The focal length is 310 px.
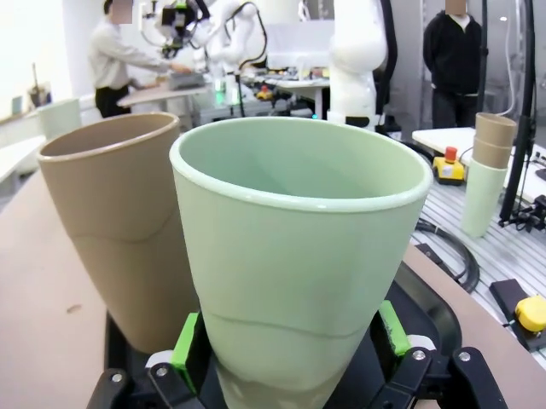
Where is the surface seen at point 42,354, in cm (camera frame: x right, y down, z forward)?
(-19.7, 12.4, 19.1)

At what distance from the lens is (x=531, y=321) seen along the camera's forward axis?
31.3 centimetres

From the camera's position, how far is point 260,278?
7.4 centimetres

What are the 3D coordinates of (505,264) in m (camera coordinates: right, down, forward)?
(0.445, 0.106, 0.471)

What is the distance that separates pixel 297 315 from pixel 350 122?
2.106 ft

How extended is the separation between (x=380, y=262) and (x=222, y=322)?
52 mm

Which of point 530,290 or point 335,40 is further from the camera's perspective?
point 335,40

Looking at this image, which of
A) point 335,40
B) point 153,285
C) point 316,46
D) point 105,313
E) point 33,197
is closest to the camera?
point 153,285

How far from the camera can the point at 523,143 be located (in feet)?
1.272

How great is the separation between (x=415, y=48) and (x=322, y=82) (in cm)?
163.9

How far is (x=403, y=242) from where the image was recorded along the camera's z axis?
0.076m

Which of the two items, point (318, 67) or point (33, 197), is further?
point (318, 67)

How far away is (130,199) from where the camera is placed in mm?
137

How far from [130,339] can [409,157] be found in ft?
0.699

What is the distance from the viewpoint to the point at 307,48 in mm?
1930

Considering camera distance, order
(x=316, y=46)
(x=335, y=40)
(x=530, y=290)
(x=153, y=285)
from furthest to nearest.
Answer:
(x=316, y=46)
(x=335, y=40)
(x=530, y=290)
(x=153, y=285)

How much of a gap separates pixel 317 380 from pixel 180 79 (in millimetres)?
2135

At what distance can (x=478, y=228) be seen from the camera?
0.546 metres

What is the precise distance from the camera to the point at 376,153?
0.355ft

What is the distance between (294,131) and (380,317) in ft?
0.275

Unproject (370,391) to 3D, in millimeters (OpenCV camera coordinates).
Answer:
(64, 120, 173)

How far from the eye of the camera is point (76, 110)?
0.461 m
